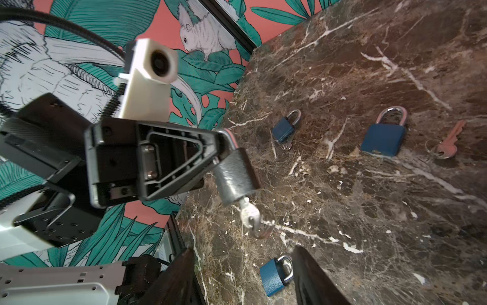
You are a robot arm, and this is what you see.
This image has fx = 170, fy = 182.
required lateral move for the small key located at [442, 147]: right
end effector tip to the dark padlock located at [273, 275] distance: 20.2 centimetres
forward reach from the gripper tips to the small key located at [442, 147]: 10.2 centimetres
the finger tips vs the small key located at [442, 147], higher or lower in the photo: lower
